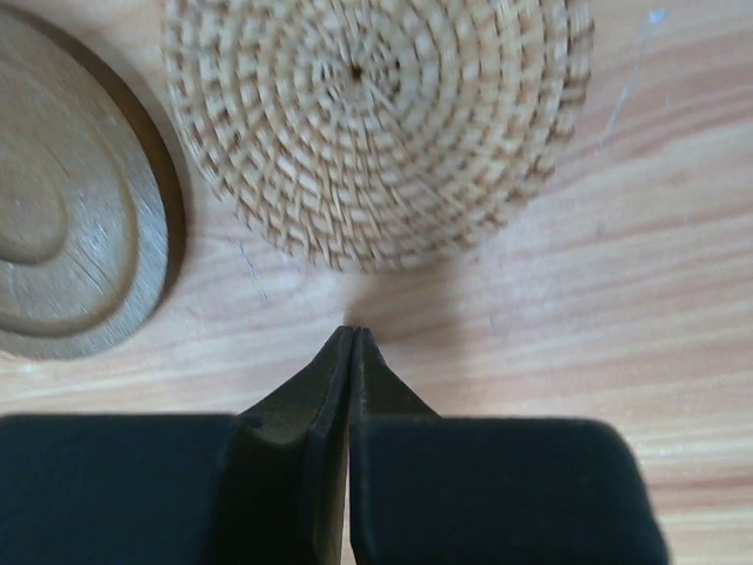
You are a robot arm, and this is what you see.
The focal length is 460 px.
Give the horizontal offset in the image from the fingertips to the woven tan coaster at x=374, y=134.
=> 7 mm right
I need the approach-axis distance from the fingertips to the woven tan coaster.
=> about 24 mm
